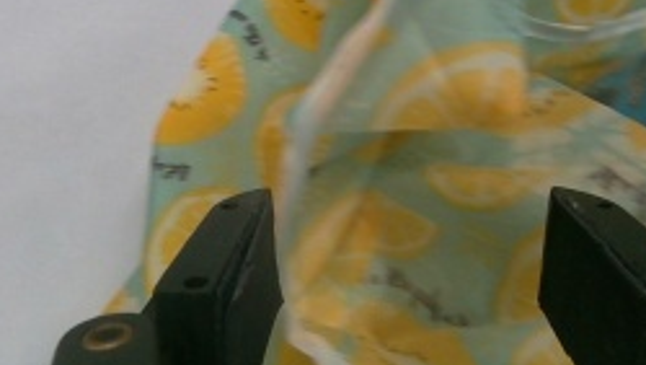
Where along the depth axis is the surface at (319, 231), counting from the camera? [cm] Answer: 16.9 centimetres from the camera.
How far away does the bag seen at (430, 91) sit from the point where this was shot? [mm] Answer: That's 141 millimetres.
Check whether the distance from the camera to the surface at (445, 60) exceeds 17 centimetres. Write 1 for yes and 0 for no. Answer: 0
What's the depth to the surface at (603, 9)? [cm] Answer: Depth: 20.1 centimetres.
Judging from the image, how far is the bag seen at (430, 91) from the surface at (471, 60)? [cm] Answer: Just about 1.3 centimetres.
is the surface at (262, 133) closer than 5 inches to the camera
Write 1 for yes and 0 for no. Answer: 0
